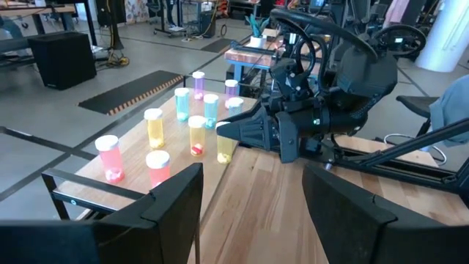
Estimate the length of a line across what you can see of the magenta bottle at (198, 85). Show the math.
Real size ≈ 6.7 cm
Endpoints: (198, 71), (198, 100)
Apparent size = 100 − 71 = 29 px
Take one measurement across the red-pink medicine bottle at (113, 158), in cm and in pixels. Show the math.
Real size ≈ 2.2 cm
Endpoints: (102, 160), (120, 157)
Apparent size = √((120 − 102)² + (160 − 157)²) = 18 px
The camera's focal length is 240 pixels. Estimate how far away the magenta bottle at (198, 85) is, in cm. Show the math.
Depth = focal length × real size / apparent size = 240 × 6.7 / 29 = 55.4 cm
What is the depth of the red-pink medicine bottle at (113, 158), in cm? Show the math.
Depth = focal length × real size / apparent size = 240 × 2.2 / 18 = 29.3 cm
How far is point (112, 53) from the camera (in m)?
4.057
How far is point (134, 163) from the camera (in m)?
0.358
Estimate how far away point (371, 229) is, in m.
0.063
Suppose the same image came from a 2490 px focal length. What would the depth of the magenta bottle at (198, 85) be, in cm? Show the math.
Depth = focal length × real size / apparent size = 2490 × 6.7 / 29 = 575.3 cm
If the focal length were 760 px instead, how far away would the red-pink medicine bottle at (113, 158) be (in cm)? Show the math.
Depth = focal length × real size / apparent size = 760 × 2.2 / 18 = 92.9 cm
